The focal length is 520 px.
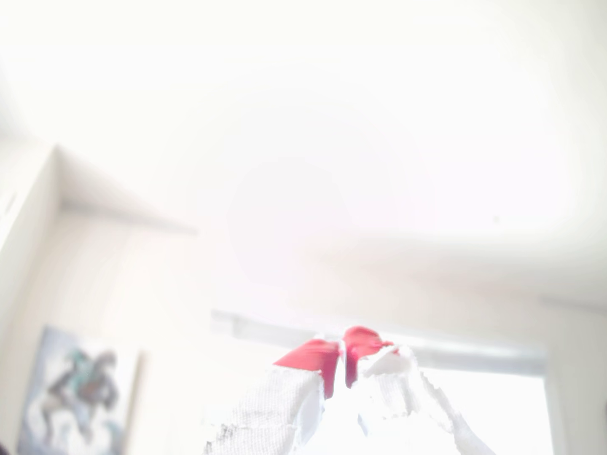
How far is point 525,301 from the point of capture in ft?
7.51

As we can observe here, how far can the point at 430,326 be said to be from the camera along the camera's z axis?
82.72 inches

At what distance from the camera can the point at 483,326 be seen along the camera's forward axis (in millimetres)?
2153

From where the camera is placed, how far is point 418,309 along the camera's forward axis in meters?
2.14

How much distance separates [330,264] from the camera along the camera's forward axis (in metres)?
2.21

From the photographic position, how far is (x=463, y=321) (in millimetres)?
2149

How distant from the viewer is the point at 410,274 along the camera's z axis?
221.2 cm

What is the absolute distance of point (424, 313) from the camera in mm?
2142

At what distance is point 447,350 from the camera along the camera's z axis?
2043 millimetres
